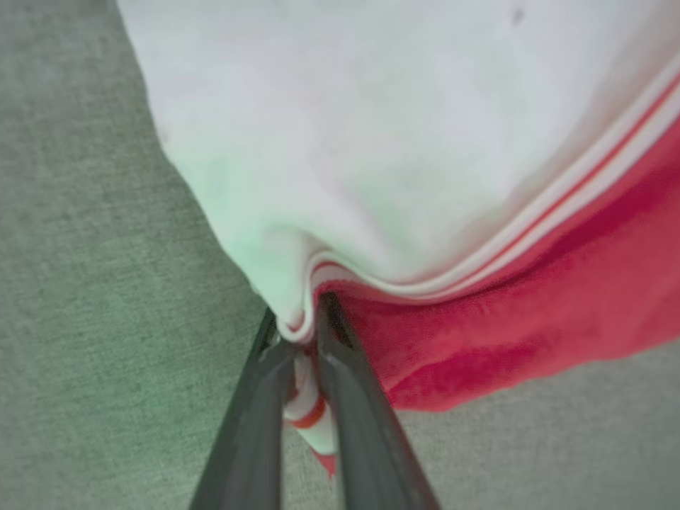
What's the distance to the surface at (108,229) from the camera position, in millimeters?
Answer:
About 68 millimeters.
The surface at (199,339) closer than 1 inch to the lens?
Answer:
No
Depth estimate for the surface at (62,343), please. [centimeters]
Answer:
It's about 7.4 centimeters away.
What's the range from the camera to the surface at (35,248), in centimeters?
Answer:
Roughly 6.8 centimeters from the viewpoint.
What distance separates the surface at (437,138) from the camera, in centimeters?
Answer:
About 7.1 centimeters.
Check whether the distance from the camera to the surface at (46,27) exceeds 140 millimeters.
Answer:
No
